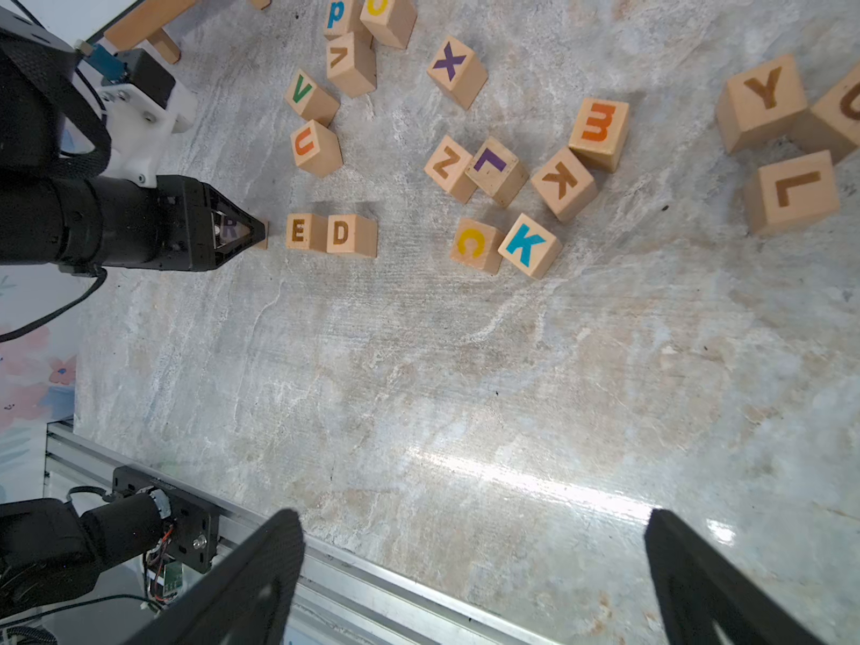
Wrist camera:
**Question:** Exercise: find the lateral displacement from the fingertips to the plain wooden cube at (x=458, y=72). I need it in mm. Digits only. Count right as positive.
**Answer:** -19

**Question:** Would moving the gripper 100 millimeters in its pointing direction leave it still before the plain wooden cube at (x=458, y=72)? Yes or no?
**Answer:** Yes

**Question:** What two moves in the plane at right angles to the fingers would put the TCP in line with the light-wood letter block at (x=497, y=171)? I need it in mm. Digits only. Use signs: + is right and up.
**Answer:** 9, 63

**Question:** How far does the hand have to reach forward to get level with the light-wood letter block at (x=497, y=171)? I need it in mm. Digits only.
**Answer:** 204

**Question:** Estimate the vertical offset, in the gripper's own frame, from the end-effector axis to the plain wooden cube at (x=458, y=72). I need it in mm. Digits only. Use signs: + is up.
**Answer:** 122

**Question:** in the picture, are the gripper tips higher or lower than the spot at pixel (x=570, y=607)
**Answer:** Higher

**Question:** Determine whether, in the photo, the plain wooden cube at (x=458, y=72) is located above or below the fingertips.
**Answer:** Above

